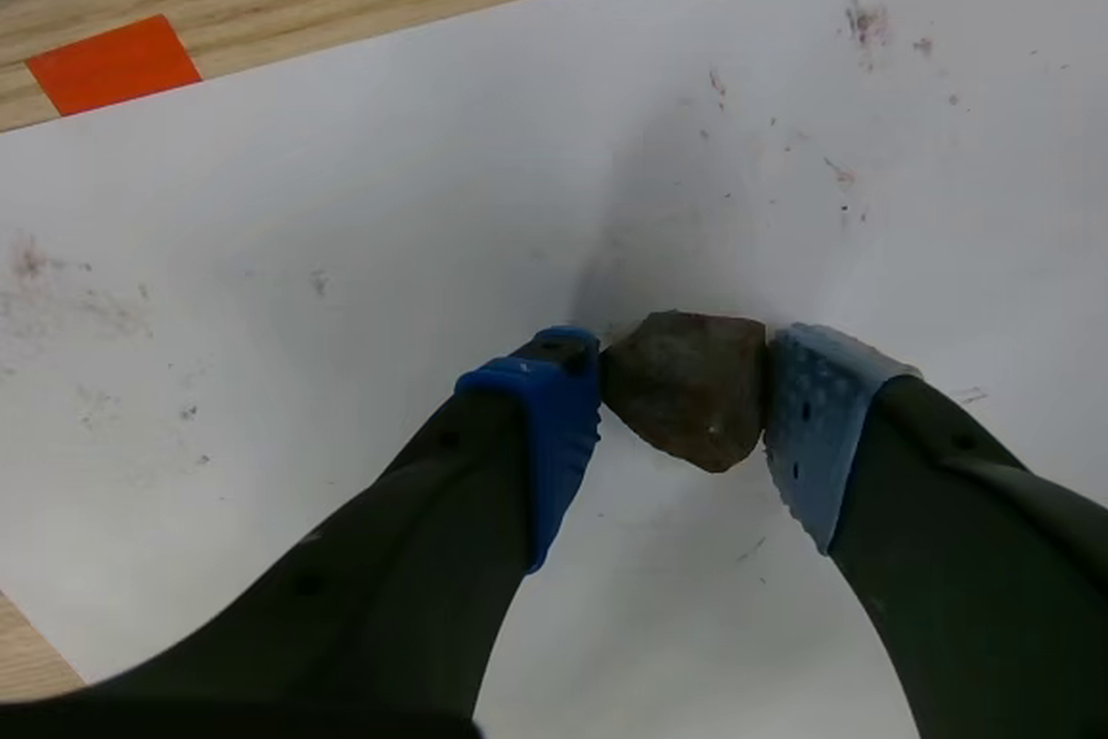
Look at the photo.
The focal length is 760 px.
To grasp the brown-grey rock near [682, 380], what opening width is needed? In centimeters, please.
2.8
